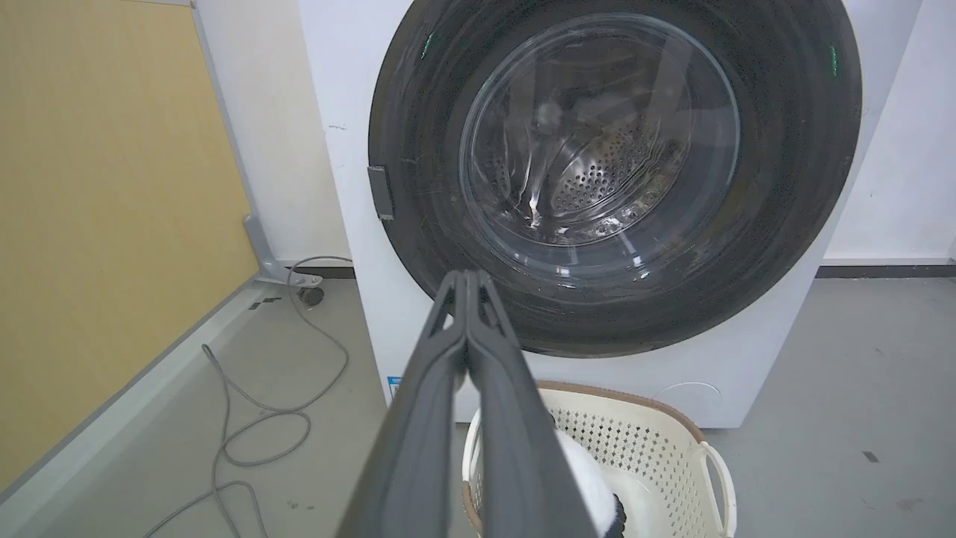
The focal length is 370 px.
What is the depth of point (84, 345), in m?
0.631
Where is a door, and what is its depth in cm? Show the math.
Position in the image: (792, 150)
Endpoints: (370, 179), (845, 179)
Span in the image = 845 − 370 = 475 px
Real span ≈ 49.0 cm
Depth = focal length × real span ÷ span in the image = 370 × 49.0 ÷ 475 = 38.2 cm
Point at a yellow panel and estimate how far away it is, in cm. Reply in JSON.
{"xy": [97, 224], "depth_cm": 64.3}
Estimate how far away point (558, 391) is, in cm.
56.1
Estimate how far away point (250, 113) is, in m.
0.935
